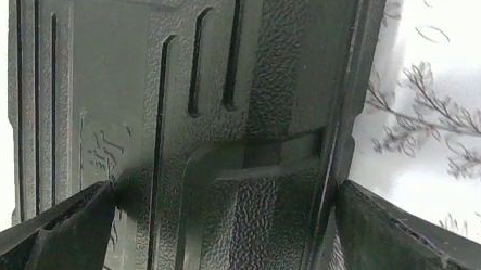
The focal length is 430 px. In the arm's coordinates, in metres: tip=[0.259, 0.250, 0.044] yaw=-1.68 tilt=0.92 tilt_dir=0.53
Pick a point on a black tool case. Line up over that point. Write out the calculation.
Black tool case: at (197, 12)
Going straight down, the gripper lands at: (224, 190)
Gap right in the image ≈ 0.012 m, after correcting for the viewing angle (in raw pixels, the point is left of the landing spot)
Gap up in the image ≈ 0.058 m
Image right, in the arm's axes = (cos(yaw), sin(yaw)) = (cos(-1.68), sin(-1.68)) = (-0.109, -0.994)
Image up, in the arm's axes = (-sin(yaw), cos(yaw)) = (0.994, -0.109)
Move = gap right * image right + gap up * image up = 0.012 * (-0.109, -0.994) + 0.058 * (0.994, -0.109) = (0.056, -0.018) m
Goal = tip + move = (0.259, 0.250) + (0.056, -0.018) = (0.315, 0.232) m
Length of the move = sqrt(0.056^2 + (-0.018)^2) = 0.059 m
Already lined up (within 0.02 m)? 0.059 >= 0.02, so no
